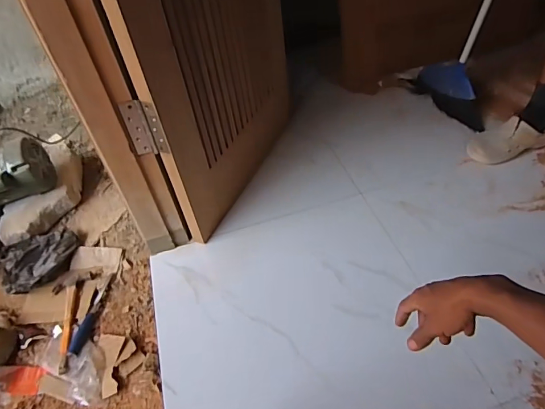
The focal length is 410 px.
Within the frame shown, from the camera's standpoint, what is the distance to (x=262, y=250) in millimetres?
1031

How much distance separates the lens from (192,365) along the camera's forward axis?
85.7 centimetres

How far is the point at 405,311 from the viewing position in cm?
60.2

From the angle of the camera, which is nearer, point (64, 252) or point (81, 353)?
point (81, 353)

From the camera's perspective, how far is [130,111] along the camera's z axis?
817 mm

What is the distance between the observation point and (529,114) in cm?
111.7

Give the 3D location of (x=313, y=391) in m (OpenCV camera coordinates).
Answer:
(0.079, 0.358, 0.795)

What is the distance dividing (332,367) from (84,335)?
567 mm

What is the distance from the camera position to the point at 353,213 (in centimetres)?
107.9

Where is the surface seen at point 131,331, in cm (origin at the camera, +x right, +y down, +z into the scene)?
(-32.8, 29.5, 97.1)

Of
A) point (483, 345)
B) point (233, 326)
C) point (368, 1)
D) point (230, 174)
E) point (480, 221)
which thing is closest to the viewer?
point (483, 345)

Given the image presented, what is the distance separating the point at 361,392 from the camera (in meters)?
0.788

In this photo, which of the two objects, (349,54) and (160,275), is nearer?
(160,275)

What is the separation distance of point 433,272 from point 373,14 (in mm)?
935

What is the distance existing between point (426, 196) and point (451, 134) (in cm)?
31.4

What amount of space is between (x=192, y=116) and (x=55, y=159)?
0.585 m

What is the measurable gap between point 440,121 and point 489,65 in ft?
0.946

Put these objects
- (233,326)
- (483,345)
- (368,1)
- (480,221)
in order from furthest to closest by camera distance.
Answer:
1. (368,1)
2. (480,221)
3. (233,326)
4. (483,345)

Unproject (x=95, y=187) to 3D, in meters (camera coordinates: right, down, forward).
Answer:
(-0.550, -0.052, 1.304)

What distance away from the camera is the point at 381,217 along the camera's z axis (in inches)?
42.05

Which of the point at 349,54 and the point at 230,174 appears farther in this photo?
the point at 349,54

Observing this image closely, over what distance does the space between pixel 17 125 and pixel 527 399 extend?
5.638 ft

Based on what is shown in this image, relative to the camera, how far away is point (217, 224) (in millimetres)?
1125
